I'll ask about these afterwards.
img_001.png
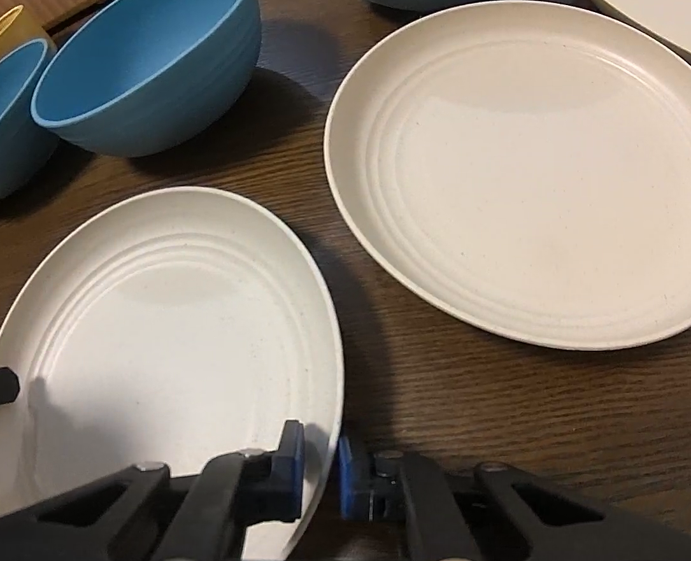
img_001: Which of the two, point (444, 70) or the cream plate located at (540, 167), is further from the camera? point (444, 70)
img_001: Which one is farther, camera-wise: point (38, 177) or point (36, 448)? point (38, 177)
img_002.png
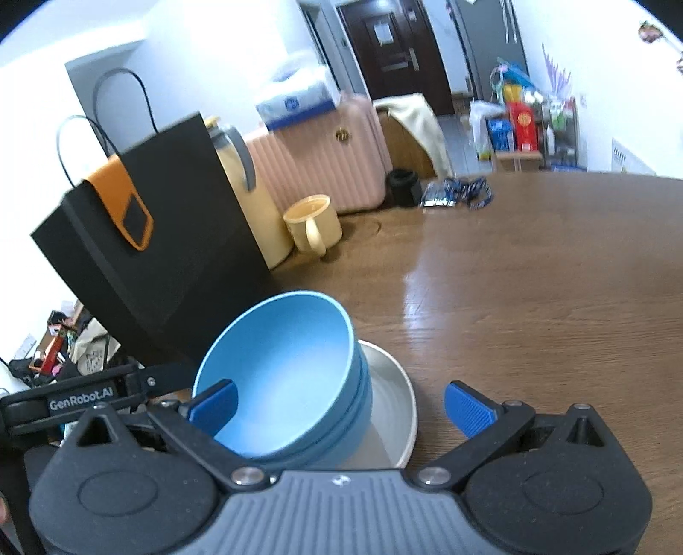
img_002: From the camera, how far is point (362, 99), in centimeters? about 54.4 cm
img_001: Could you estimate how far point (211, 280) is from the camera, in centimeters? about 18.9 cm
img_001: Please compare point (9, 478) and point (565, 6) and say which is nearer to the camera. point (9, 478)
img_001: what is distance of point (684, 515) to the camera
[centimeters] about 13.0 cm
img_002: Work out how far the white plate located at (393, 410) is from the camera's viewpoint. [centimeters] about 30.2 cm
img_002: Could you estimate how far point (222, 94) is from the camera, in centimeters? about 236.5 cm
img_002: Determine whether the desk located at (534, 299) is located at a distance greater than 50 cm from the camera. no
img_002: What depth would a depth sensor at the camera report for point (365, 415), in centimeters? about 24.9 cm
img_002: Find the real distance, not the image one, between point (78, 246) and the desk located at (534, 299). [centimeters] about 56.6 cm
